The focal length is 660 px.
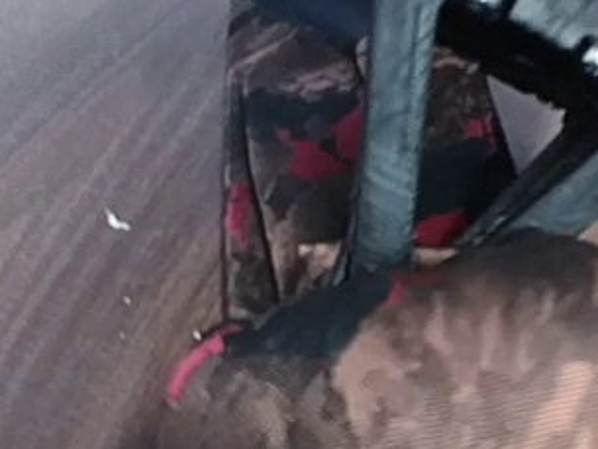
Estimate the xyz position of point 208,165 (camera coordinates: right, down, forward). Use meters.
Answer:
(-0.024, -0.015, 0.173)

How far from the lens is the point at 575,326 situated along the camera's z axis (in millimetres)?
72

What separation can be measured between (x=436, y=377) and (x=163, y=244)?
3.80 inches

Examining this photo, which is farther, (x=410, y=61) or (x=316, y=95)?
(x=316, y=95)

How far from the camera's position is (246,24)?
0.198m

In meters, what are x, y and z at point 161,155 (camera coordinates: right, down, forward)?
(-0.037, -0.018, 0.176)

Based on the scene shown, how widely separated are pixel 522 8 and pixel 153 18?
164mm

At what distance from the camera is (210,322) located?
0.458ft

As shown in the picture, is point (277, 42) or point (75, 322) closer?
point (75, 322)

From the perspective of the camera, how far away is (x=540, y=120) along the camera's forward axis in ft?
0.594

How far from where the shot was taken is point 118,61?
20.8cm

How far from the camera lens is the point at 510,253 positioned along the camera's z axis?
8.3cm

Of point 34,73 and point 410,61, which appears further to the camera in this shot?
point 34,73

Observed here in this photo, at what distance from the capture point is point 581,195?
0.100 metres

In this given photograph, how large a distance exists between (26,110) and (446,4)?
14.4cm

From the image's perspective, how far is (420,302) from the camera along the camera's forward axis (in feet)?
0.261

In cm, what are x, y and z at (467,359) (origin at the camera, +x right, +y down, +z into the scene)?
(1.9, 1.6, 7.3)

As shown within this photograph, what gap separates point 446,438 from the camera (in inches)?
2.71

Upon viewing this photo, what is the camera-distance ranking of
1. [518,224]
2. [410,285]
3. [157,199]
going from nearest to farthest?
[410,285] → [518,224] → [157,199]

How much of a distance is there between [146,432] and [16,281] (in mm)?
53

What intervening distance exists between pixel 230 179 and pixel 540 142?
85 mm

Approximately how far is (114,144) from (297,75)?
2.12 inches

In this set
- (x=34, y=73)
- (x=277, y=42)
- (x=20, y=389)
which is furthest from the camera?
(x=34, y=73)
